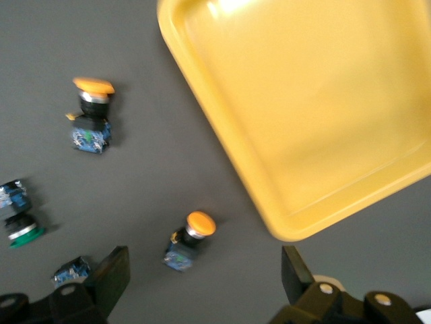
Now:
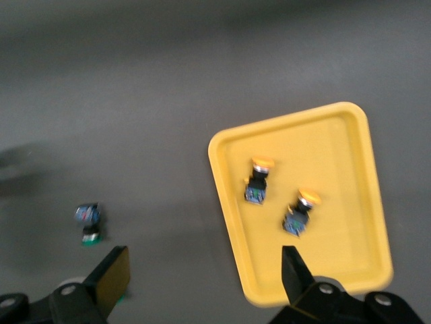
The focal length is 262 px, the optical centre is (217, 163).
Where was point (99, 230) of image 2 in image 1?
[34, 219]
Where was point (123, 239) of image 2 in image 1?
[80, 221]
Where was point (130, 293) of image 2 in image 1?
hidden
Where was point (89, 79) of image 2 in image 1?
out of view
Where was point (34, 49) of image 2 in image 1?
out of view
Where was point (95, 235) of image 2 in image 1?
[31, 228]
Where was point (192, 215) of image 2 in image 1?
[169, 149]
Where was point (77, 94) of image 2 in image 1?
out of view
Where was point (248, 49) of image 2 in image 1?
out of view
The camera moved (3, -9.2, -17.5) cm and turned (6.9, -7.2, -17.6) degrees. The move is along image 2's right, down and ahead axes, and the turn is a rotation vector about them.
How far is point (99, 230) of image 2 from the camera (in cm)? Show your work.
Same point in image 1: (34, 219)
Lens distortion: small
Without the rotation = (34, 219) rotated by (-6.9, 7.2, 17.6) degrees = (64, 196)
Shift in x = 64 - 99 = -35 px
Pixels from centre = 64 - 217 = -153 px
Depth = (focal length × move right - pixels from centre × move ahead) / shift = (262 × 3 - (-153) × (-17.5)) / (-35) = (786 - 2677.5) / (-35) = -1891.5 / (-35) = 54.0 cm
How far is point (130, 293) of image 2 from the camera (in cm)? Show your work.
Same point in image 1: hidden, so can't triangulate
Depth ≈ 55.7 cm
